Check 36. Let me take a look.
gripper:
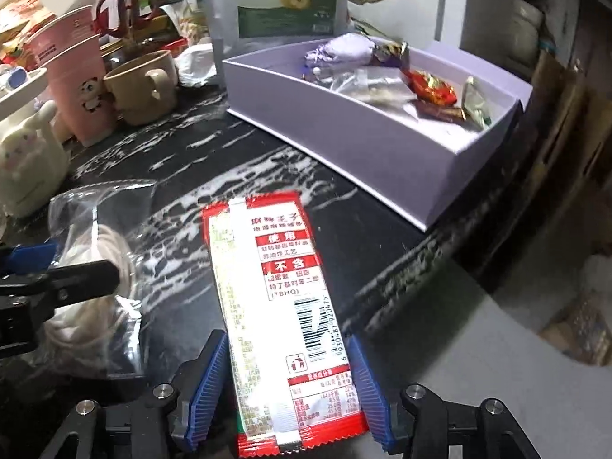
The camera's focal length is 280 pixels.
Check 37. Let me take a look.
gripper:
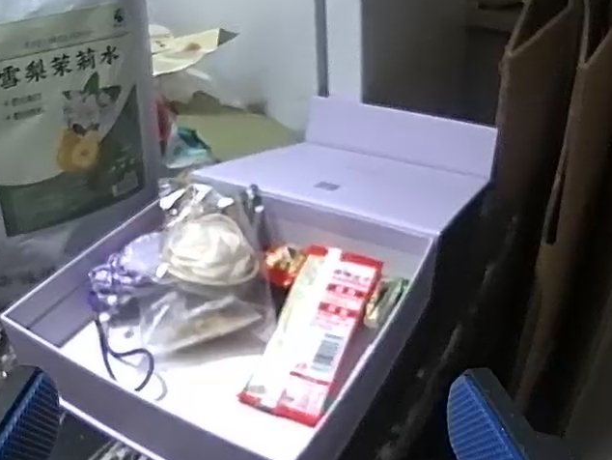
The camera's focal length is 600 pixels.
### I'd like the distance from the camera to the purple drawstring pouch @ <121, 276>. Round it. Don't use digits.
forty-two centimetres

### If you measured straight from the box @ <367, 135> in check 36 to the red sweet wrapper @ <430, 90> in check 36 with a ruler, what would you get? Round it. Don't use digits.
seventeen centimetres

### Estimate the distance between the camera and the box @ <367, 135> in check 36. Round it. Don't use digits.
fifteen centimetres

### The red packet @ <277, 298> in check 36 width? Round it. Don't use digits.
five centimetres

